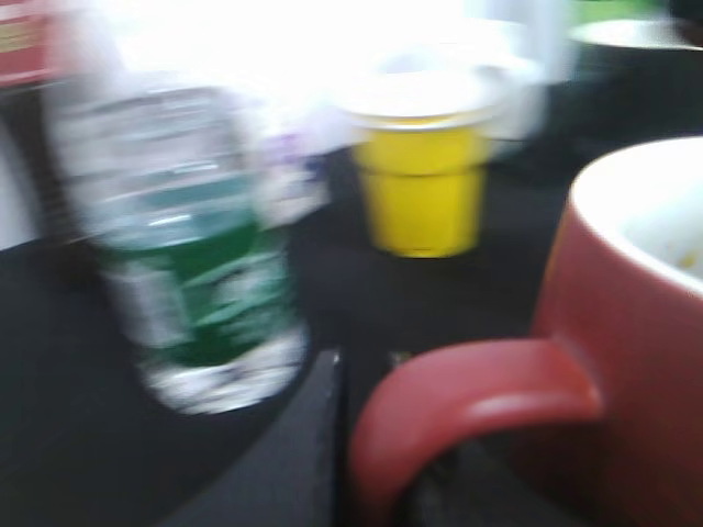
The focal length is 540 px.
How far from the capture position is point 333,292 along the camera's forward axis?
0.267m

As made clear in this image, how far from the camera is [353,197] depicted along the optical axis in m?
0.363

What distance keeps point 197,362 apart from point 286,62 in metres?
0.272

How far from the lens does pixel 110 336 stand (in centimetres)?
25.2

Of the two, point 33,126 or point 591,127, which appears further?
point 591,127

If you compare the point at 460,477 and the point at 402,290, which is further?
the point at 402,290

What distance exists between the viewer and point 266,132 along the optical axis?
308 millimetres

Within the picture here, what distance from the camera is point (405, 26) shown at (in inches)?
17.86

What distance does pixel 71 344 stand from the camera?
250 mm

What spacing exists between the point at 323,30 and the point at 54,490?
34.3 cm

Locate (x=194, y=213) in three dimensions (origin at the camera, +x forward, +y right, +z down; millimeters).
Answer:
(165, -48, -10)

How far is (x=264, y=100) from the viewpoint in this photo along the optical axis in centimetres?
30.3

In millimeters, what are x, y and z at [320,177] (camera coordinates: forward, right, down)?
(396, -23, -50)

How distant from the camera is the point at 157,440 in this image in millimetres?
196

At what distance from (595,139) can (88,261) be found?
0.304m

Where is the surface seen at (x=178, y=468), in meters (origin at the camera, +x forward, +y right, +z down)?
(0.185, -0.059, 0.076)

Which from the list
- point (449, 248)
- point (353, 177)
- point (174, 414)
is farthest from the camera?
point (353, 177)

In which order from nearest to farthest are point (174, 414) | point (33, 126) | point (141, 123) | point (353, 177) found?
point (141, 123) → point (174, 414) → point (33, 126) → point (353, 177)

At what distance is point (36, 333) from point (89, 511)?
0.381 ft

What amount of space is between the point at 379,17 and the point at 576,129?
0.191 meters

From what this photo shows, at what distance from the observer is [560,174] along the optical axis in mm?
369

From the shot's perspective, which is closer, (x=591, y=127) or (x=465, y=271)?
(x=465, y=271)

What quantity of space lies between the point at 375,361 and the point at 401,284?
0.185 ft
